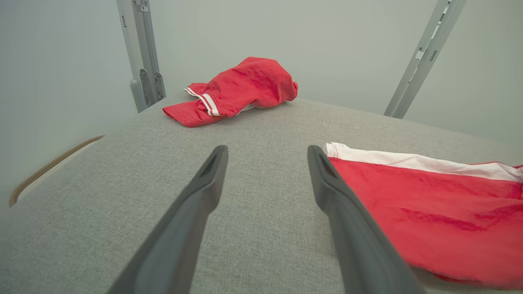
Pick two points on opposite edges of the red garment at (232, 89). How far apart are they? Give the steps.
Physical size: about 24.0 cm
Opposite edges: (163, 108), (289, 74)
Size in the image = sqrt((289 - 163)^2 + (108 - 74)^2) = 131 px
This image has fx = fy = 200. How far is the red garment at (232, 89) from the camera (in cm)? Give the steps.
Distance = focal length * physical size / size in the image = 200 * 24.0 / 131 = 36.6 cm
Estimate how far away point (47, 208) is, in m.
0.20
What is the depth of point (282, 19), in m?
0.66
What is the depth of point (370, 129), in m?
0.38
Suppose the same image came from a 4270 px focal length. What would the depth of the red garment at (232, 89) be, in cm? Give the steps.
Distance = focal length * physical size / size in the image = 4270 * 24.0 / 131 = 782.3 cm
